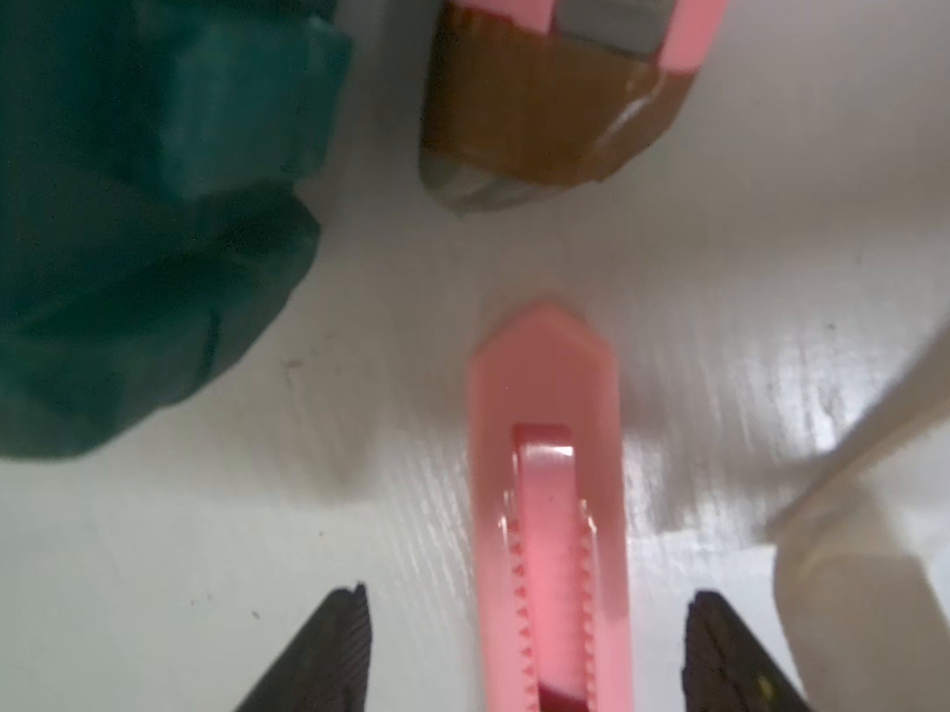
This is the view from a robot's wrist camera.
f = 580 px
Query: Could you tell me how far to the left or right the green EXPLOIT tool case at (22,58) is from the fingers?
Result: Close to 1.3 in left.
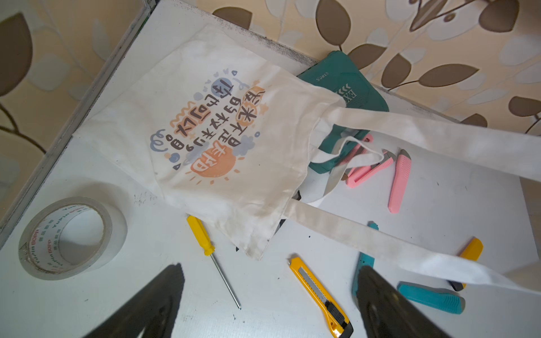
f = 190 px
Query: Could you tell me how far to the left or right the green case at (335,74) is from the fingers?
Result: Close to 5.9 in right.
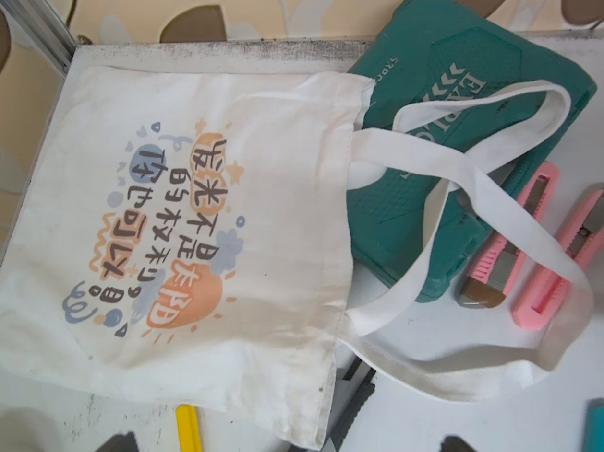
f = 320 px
Query: Could you tell me how far to the left or right the green case at (439,52) is from the fingers?
Result: Close to 5.6 in right.
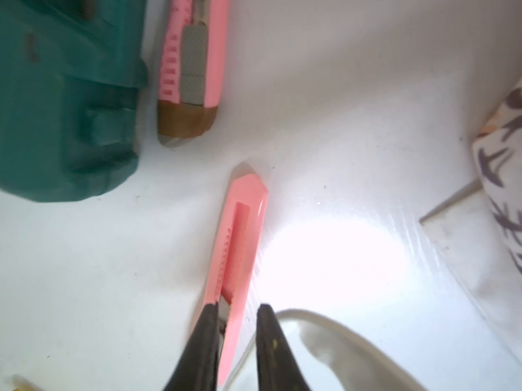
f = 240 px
Query: Could you tell me how far to the left or right the green EXPLOIT tool case at (20,68) is from the fingers?
Result: Close to 3.3 in left.
